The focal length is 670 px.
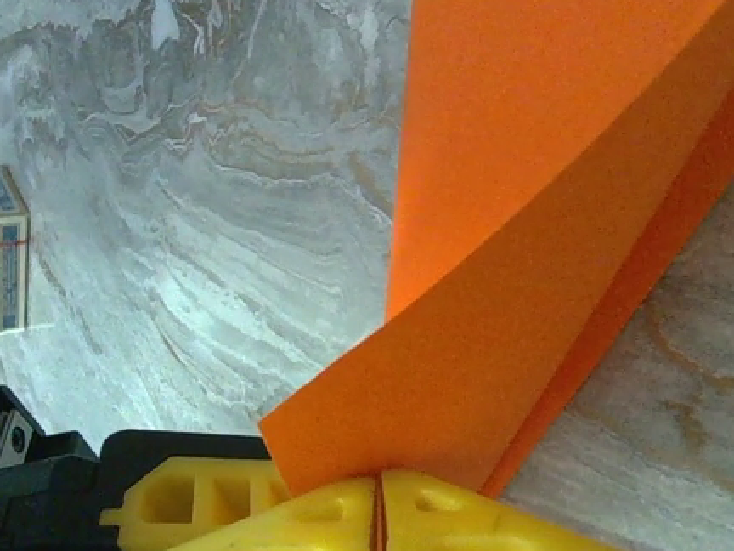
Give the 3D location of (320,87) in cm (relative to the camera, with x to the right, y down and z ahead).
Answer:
(-1.1, -4.4, 15.3)

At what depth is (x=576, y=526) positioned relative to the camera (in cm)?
11.4

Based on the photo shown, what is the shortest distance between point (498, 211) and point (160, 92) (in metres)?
0.15

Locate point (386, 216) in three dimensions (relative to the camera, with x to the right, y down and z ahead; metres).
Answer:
(0.004, -0.013, 0.141)

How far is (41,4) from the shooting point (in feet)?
1.02

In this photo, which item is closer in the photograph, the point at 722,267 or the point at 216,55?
the point at 722,267

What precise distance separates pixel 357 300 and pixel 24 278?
32.3cm

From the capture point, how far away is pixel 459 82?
11.5 cm

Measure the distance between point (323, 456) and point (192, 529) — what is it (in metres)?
0.06

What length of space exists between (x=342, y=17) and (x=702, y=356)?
3.91 inches

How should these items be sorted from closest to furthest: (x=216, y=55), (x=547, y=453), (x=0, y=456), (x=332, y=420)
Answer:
(x=332, y=420)
(x=547, y=453)
(x=0, y=456)
(x=216, y=55)

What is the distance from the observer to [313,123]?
0.16 metres

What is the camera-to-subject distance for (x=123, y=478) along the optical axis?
13.4cm

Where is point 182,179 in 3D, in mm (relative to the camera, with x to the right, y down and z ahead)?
(-60, -31, 217)

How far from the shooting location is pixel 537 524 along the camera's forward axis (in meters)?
0.07

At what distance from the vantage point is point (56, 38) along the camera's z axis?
0.30 metres

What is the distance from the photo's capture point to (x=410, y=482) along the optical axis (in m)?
0.09

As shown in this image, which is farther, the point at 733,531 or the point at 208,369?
the point at 208,369

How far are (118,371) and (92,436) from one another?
7.0 cm

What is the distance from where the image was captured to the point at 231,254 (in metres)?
0.20

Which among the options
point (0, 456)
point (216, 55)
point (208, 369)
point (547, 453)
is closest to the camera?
point (547, 453)

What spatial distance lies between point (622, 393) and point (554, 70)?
2.00 inches

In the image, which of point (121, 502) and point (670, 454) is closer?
point (670, 454)
